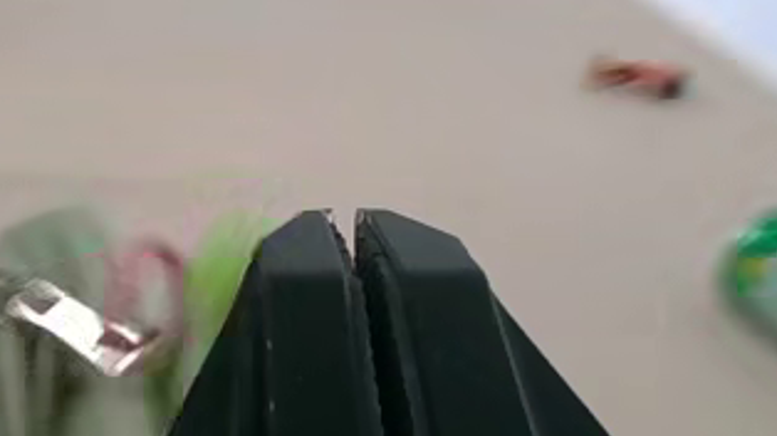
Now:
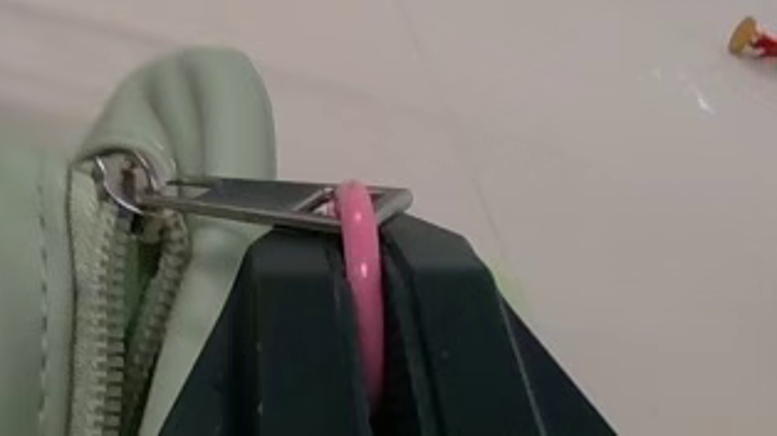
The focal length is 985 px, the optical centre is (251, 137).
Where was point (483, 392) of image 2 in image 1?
on the gripper
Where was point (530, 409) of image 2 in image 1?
on the gripper
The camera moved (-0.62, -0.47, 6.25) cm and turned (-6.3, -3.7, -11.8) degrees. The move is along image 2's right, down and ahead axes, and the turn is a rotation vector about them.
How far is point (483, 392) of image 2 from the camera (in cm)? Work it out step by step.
Same point in image 1: it moves with the camera, so can't triangulate
Depth ~ 6.9 cm
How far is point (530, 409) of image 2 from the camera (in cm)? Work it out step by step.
Same point in image 1: it moves with the camera, so can't triangulate
Depth ~ 6.8 cm
